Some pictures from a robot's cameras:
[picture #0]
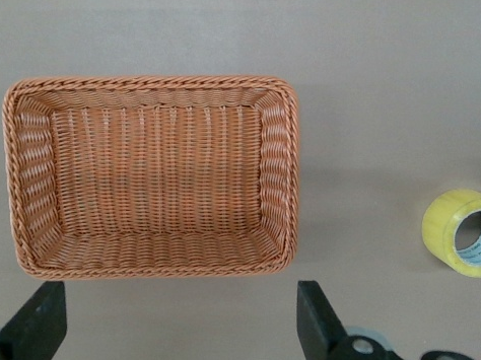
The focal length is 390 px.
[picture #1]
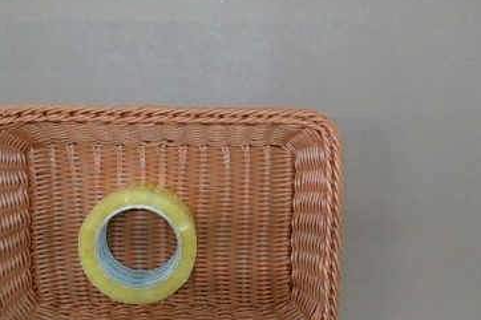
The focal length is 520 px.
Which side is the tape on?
left

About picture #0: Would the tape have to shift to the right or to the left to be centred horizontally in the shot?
left

